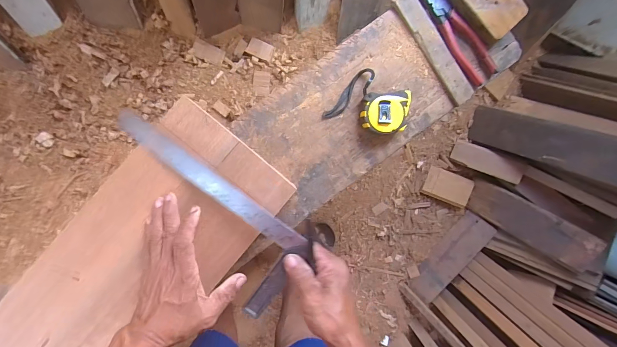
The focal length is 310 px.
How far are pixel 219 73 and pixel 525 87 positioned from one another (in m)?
1.002

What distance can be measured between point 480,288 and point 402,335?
0.339 metres

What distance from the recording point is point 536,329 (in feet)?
2.902

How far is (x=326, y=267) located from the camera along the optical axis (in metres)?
0.396

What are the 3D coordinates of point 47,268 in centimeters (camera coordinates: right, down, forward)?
(-33.7, 12.3, 42.4)

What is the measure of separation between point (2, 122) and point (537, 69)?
1532 millimetres

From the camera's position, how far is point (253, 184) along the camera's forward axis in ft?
1.457

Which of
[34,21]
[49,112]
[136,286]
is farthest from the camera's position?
[49,112]

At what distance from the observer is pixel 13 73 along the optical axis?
2.402ft

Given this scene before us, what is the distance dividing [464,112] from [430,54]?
0.642 metres

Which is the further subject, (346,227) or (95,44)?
(346,227)

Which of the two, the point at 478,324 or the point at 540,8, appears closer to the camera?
the point at 540,8

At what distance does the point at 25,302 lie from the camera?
42.6 centimetres

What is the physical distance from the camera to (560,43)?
3.245 feet

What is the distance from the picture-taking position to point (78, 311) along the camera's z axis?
0.433 meters

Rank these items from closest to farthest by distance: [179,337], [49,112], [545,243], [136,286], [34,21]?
[179,337]
[136,286]
[34,21]
[49,112]
[545,243]

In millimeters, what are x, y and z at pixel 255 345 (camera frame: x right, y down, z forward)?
(-182, 601, 1123)

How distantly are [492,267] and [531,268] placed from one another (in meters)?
0.111

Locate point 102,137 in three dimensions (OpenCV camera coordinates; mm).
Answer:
(-521, -93, 815)

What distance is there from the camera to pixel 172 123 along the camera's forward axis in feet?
1.392

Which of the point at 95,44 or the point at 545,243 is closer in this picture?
the point at 95,44

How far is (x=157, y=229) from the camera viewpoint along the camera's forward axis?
0.411 metres

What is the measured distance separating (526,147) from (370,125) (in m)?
0.726
